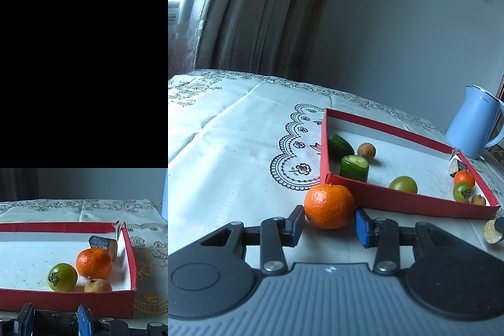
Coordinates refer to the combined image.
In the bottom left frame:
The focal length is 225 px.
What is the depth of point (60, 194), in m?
1.337
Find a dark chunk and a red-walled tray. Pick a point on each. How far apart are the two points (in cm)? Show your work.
Dark chunk: at (102, 243), depth ≈ 29.4 cm
Red-walled tray: at (9, 298), depth ≈ 21.6 cm
Gap in the image plane ≈ 12.2 cm
Depth gap = 29.4 − 21.6 = 7.8 cm
Straight-line distance = √(gap in the image plane² + depth gap²) = √(12.2² + 7.8²) = 14.5 cm
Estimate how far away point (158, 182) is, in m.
1.021
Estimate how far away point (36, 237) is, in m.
0.384
